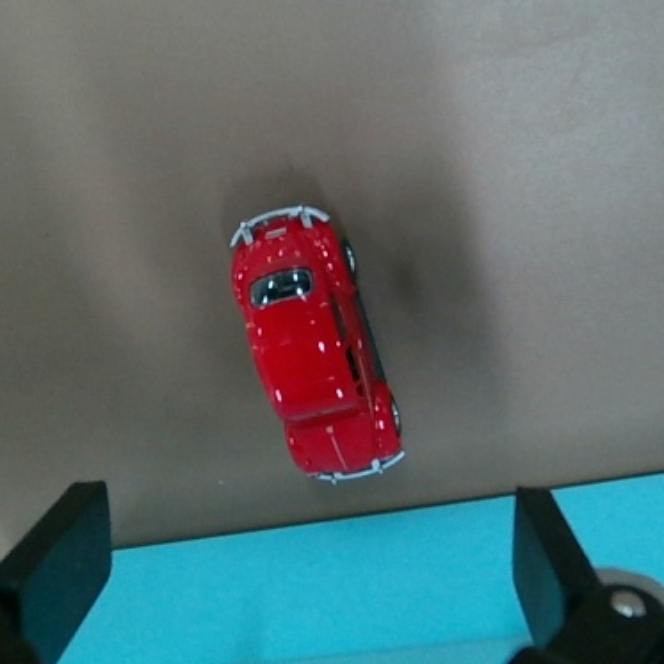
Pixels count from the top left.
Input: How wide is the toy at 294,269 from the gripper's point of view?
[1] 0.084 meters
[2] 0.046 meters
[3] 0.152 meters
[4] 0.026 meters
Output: 2
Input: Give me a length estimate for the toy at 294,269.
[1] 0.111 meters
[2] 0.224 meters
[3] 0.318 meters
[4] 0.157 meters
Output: 1
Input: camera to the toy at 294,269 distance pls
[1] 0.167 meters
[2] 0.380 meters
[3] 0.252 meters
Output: 3
